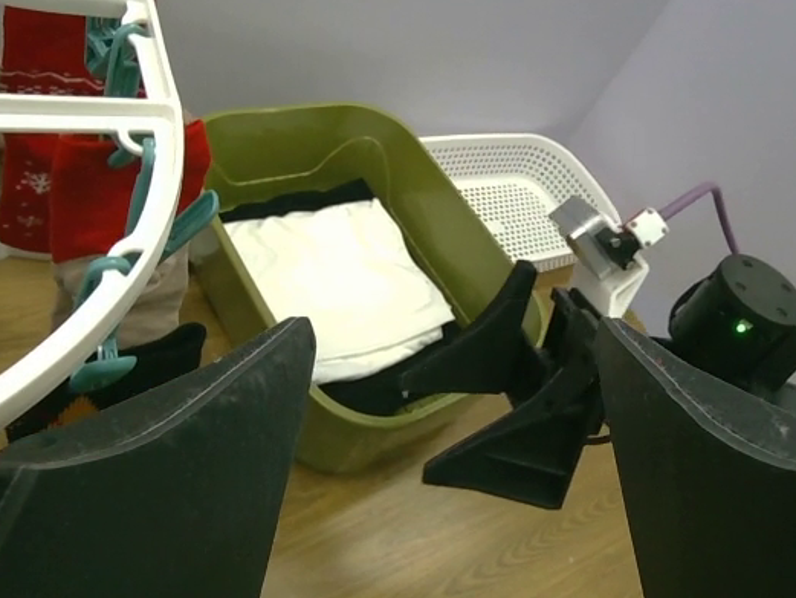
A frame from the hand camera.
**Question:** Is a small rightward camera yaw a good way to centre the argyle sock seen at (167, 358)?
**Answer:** No.

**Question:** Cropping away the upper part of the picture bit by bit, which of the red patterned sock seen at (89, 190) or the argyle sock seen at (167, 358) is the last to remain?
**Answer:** The argyle sock.

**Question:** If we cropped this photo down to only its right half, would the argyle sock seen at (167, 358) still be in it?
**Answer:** No.

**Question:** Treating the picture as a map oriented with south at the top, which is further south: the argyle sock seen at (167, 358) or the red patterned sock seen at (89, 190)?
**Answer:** The red patterned sock.

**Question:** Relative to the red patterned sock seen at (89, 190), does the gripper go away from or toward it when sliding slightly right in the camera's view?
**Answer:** Away from.

